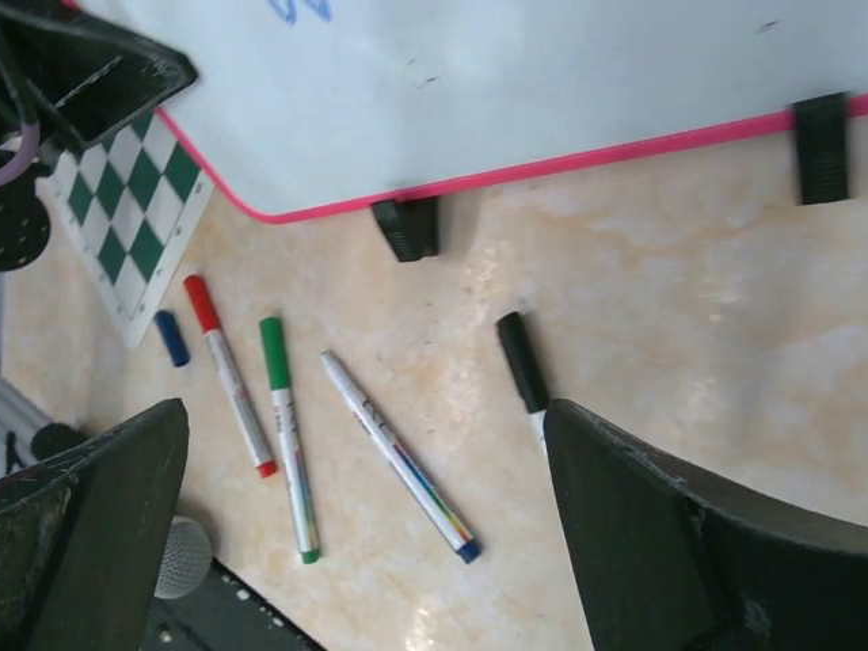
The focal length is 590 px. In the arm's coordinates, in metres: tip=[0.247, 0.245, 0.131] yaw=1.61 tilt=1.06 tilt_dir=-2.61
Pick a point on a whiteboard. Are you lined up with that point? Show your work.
Whiteboard: at (361, 101)
Spot straight below the gripper: (558, 381)
Offset right in the image: about -0.052 m
Offset up in the image: about 0.108 m
Image right, in the arm's axes = (cos(yaw), sin(yaw)) = (cos(1.61), sin(1.61)) = (-0.039, 0.999)
Image up, in the arm's axes = (-sin(yaw), cos(yaw)) = (-0.999, -0.039)
Move = offset right * image right + offset up * image up = -0.052 * (-0.039, 0.999) + 0.108 * (-0.999, -0.039) = (-0.106, -0.056) m
New position = tip + move = (0.247, 0.245) + (-0.106, -0.056) = (0.141, 0.189) m
Length of the move = sqrt((-0.106)^2 + (-0.056)^2) = 0.120 m
Lined up (within 0.02 m)? 0.120 >= 0.02, so no
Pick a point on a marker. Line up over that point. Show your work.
Marker: at (445, 521)
Spot straight below the gripper: (558, 381)
Offset right in the image: about -0.053 m
Offset up in the image: about -0.067 m
Image right, in the arm's axes = (cos(yaw), sin(yaw)) = (cos(1.61), sin(1.61)) = (-0.039, 0.999)
Image up, in the arm's axes = (-sin(yaw), cos(yaw)) = (-0.999, -0.039)
Move = offset right * image right + offset up * image up = -0.053 * (-0.039, 0.999) + (-0.067) * (-0.999, -0.039) = (0.069, -0.050) m
New position = tip + move = (0.247, 0.245) + (0.069, -0.050) = (0.316, 0.195) m
Length of the move = sqrt(0.069^2 + (-0.050)^2) = 0.085 m
Lined up to begin with (within 0.02 m)? 0.085 >= 0.02, so no
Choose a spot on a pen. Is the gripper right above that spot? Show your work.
Pen: at (270, 326)
Spot straight below the gripper: (558, 381)
Offset right in the image: about -0.170 m
Offset up in the image: about 0.024 m
Image right, in the arm's axes = (cos(yaw), sin(yaw)) = (cos(1.61), sin(1.61)) = (-0.039, 0.999)
Image up, in the arm's axes = (-sin(yaw), cos(yaw)) = (-0.999, -0.039)
Move = offset right * image right + offset up * image up = -0.170 * (-0.039, 0.999) + 0.024 * (-0.999, -0.039) = (-0.017, -0.171) m
New position = tip + move = (0.247, 0.245) + (-0.017, -0.171) = (0.230, 0.074) m
Length of the move = sqrt((-0.017)^2 + (-0.171)^2) = 0.172 m
Lined up (within 0.02 m)? 0.172 >= 0.02, so no
